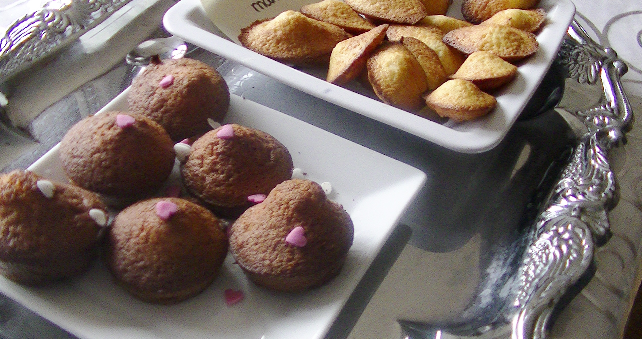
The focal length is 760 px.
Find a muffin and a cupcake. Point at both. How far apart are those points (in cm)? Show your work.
Muffin: at (165, 249), depth ~ 38.4 cm
Cupcake: at (292, 238), depth ~ 38.7 cm
Difference across the image ~ 6.4 cm
Depth difference = 38.7 - 38.4 = 0.3 cm
Straight-line distance = sqrt(difference across the image**2 + depth difference**2) = sqrt(6.4**2 + 0.3**2) = 6.4 cm
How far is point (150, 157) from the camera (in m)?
0.420
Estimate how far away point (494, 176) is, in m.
0.498
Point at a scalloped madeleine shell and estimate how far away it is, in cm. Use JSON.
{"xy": [293, 38], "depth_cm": 51.6}
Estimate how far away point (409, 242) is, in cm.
45.5
